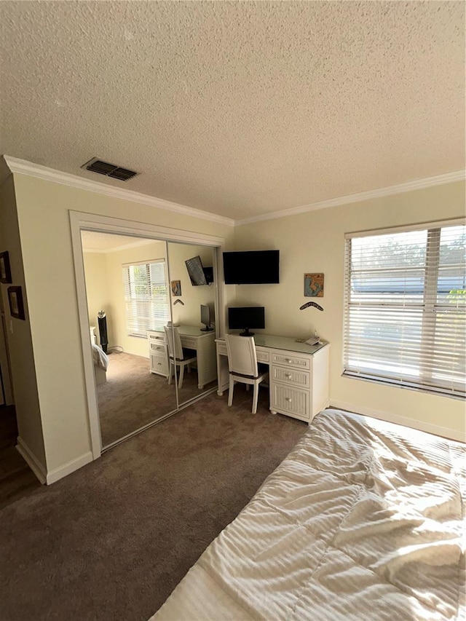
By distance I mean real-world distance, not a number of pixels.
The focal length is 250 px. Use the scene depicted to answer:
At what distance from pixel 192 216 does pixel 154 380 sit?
6.91 feet

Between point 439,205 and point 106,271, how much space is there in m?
3.30

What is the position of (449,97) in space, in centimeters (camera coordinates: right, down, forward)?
(115, -114, 135)

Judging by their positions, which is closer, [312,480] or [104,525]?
[312,480]

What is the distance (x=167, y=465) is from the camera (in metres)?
2.27

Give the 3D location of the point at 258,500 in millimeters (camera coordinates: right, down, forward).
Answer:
(114, 836, 1114)

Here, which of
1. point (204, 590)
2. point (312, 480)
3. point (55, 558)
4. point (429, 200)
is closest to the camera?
point (204, 590)

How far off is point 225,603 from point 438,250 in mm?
3040

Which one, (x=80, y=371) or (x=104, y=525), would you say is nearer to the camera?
(x=104, y=525)

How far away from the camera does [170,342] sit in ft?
10.2

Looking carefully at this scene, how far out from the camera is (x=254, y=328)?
3719mm

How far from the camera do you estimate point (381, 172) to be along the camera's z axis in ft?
7.43

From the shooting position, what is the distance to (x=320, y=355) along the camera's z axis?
2928 millimetres

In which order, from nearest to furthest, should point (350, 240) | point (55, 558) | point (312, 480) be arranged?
point (312, 480)
point (55, 558)
point (350, 240)

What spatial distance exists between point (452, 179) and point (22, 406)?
453 centimetres

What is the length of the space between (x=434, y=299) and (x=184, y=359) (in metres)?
2.85

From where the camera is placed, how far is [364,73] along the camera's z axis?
3.85ft

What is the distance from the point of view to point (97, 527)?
5.60 ft

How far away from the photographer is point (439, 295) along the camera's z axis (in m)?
2.50

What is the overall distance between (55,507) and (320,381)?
2.65m

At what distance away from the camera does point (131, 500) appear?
6.28 feet

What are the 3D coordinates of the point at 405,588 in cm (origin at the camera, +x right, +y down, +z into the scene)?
(53, 85, 77)
